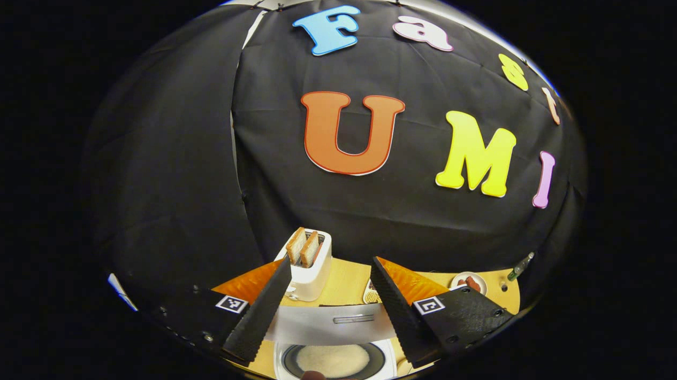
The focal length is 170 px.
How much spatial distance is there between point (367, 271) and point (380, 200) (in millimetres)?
282

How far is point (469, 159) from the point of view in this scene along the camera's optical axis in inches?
17.24

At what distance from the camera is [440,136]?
0.44 metres

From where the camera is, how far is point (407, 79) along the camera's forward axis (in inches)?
15.69

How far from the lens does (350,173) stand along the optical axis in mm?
538

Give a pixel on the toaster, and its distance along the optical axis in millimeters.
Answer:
[309, 264], 367 millimeters

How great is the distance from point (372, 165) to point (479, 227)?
52.4 cm

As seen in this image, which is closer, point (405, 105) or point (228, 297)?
point (228, 297)

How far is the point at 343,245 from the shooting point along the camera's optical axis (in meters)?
0.63

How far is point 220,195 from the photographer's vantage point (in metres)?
0.53

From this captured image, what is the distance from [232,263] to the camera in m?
0.61

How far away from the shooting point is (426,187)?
503mm

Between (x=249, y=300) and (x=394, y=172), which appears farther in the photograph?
(x=394, y=172)

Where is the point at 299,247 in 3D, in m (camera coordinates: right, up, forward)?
(-0.096, -0.163, 0.395)

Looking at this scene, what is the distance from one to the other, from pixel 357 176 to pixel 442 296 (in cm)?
48.6

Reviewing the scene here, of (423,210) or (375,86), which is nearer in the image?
(375,86)

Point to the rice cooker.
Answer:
[334, 360]

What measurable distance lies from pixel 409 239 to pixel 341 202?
0.30 meters

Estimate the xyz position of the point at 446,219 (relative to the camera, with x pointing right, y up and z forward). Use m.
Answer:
(0.384, -0.120, 0.515)
